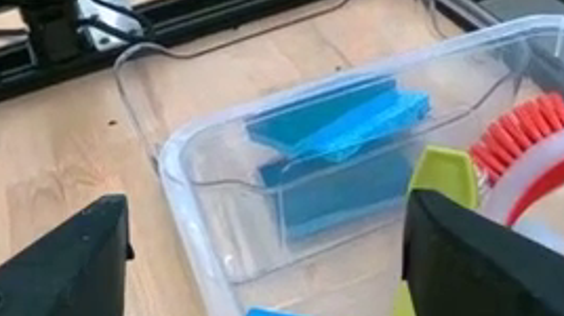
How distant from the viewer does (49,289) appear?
0.231 ft

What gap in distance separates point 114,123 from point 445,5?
0.336 m

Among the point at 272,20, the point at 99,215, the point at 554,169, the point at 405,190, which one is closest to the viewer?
the point at 99,215

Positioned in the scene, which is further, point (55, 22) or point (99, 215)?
point (55, 22)

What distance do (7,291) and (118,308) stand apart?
0.093ft

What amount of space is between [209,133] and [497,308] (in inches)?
11.61

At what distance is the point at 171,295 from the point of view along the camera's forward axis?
0.465 metres

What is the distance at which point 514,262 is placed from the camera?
0.084 m

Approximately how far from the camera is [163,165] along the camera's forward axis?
35.0 centimetres

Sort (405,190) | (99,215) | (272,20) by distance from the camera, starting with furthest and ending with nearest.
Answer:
(272,20)
(405,190)
(99,215)

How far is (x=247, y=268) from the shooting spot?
0.469 m

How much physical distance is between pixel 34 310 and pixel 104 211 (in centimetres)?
3.2

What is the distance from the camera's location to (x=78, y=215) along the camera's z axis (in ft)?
0.307

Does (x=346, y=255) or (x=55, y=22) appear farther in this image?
(x=55, y=22)

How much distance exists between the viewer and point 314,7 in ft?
2.364

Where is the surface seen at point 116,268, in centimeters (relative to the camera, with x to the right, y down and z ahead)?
(-2.3, 1.5, 9.2)

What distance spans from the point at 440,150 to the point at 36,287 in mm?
350

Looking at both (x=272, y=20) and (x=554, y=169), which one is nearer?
(x=554, y=169)

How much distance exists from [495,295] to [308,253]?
400 mm

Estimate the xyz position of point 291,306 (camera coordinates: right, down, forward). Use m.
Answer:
(0.004, 0.095, 0.452)

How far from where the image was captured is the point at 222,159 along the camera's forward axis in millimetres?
385

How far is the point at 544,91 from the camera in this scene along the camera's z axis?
0.427 m

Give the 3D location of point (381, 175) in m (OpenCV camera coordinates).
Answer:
(0.062, 0.011, 0.452)
